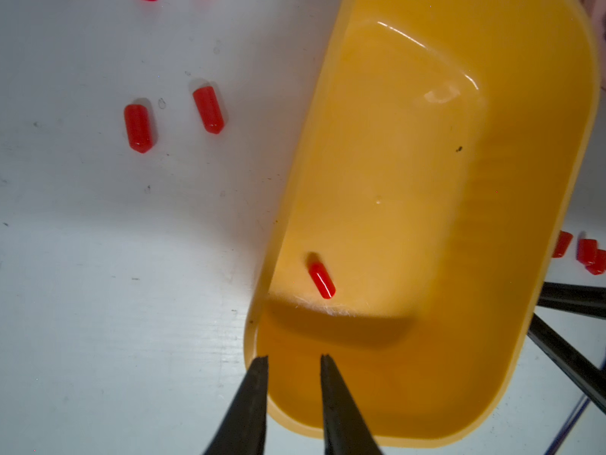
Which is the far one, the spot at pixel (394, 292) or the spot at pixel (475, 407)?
the spot at pixel (394, 292)

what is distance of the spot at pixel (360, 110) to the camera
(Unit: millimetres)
176 millimeters

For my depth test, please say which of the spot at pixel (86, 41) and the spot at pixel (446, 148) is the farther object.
the spot at pixel (446, 148)

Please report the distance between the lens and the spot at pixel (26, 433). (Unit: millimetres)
147 millimeters

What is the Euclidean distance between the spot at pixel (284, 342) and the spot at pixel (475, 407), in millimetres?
117 millimeters

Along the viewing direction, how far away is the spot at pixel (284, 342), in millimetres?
173 millimeters

